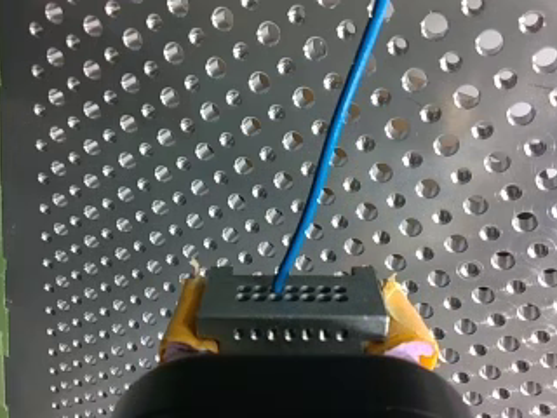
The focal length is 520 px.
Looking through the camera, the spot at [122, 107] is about 25.0 centimetres away.
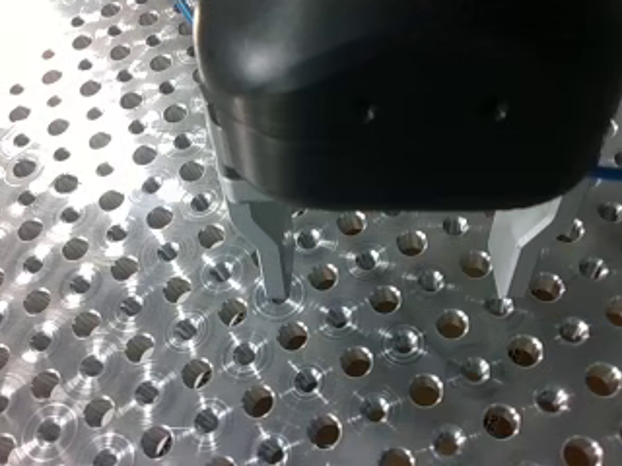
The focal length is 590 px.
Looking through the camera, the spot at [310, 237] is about 18.5 centimetres away.
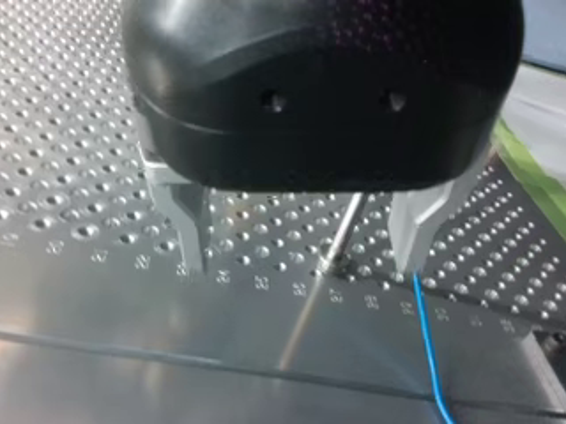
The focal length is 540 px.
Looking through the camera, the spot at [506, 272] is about 34.4 centimetres away.
